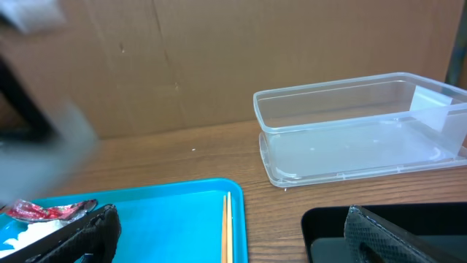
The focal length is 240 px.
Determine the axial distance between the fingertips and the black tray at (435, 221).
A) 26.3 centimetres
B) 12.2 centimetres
B
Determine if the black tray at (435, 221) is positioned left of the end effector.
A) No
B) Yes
A
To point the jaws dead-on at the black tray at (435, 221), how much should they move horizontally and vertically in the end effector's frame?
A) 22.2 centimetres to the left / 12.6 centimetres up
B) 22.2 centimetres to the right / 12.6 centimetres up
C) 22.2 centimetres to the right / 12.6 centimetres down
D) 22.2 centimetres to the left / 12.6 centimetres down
C
